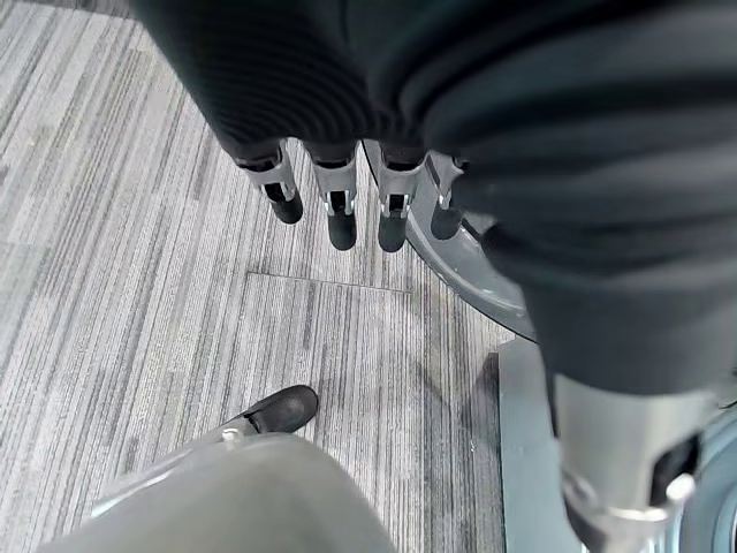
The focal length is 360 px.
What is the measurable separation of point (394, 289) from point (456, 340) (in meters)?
0.143

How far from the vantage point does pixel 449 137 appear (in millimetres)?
61

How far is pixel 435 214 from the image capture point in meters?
0.164

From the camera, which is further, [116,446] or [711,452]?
[116,446]

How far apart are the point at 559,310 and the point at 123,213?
699 mm

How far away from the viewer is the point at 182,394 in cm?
53.0

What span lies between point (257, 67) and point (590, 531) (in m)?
0.125

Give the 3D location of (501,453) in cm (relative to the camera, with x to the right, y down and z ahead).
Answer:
(20.8, 25.7, 59.7)

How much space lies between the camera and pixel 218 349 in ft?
1.825

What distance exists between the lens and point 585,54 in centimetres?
4.2

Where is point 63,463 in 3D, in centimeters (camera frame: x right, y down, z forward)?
(-41.9, 22.2, 48.2)

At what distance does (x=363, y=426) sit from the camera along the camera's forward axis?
22.30 inches

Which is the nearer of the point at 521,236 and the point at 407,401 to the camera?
the point at 521,236

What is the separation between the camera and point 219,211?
61.9 centimetres

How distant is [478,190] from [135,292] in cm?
62.7

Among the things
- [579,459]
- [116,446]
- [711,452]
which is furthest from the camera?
[116,446]

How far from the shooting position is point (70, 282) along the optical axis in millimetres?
542

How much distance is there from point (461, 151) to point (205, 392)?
0.569 m

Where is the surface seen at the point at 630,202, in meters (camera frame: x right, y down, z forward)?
(0.033, -0.013, 0.047)

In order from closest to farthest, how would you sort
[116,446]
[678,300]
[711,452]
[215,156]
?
[678,300], [711,452], [116,446], [215,156]

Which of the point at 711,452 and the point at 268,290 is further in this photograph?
the point at 268,290

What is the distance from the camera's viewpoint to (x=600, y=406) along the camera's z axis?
70mm

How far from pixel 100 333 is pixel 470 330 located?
23.22 inches
